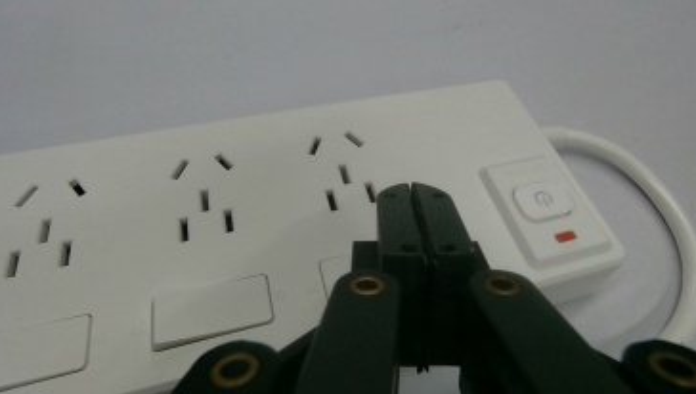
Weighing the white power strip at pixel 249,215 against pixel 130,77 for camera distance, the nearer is the white power strip at pixel 249,215.
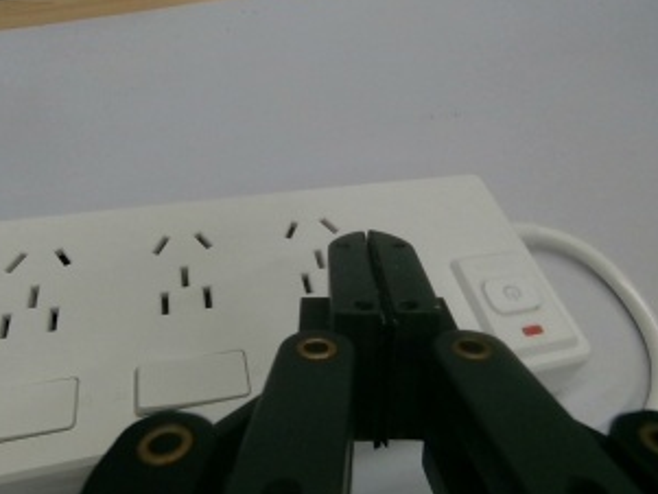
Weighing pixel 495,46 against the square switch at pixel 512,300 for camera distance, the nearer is the square switch at pixel 512,300.
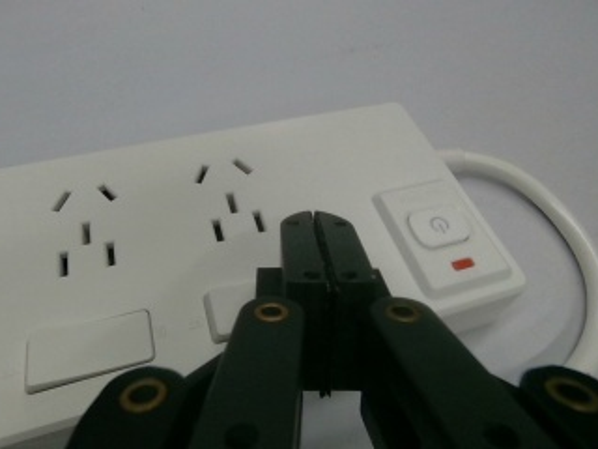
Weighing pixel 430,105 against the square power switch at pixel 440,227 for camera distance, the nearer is the square power switch at pixel 440,227.
